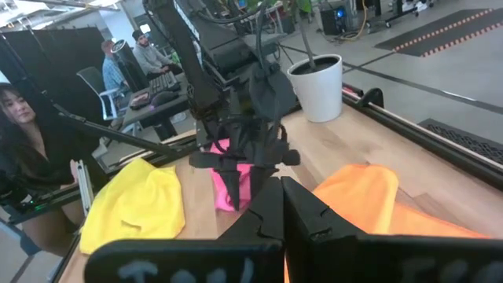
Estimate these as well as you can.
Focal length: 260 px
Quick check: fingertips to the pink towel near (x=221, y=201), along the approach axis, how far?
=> 32.8 centimetres ahead.
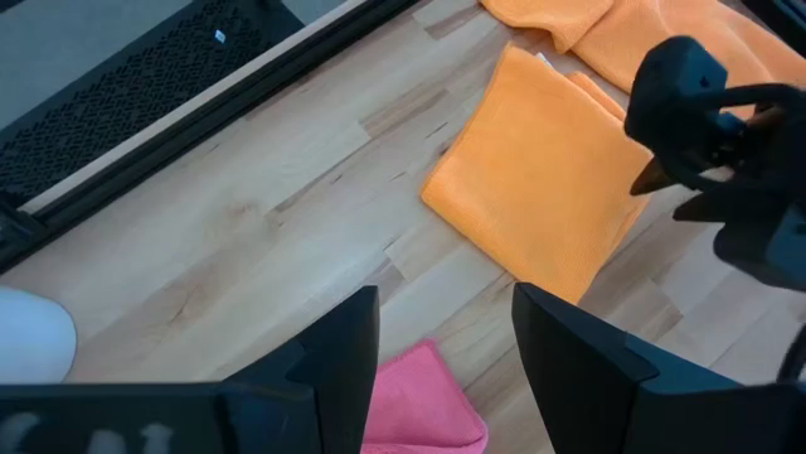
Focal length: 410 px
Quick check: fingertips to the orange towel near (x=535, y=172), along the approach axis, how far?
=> 27.5 centimetres ahead.
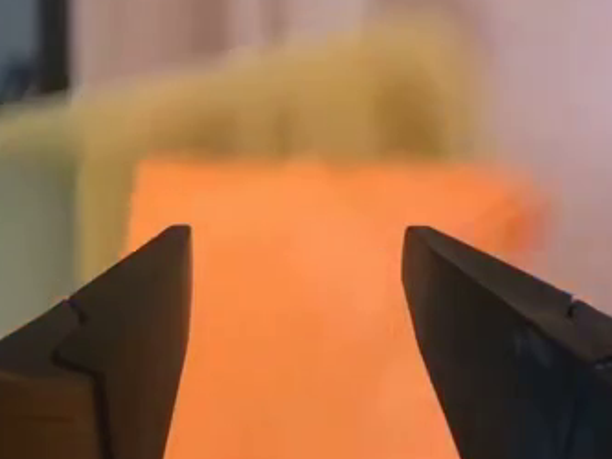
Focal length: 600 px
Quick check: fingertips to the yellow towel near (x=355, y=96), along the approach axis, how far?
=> 12.8 centimetres ahead.
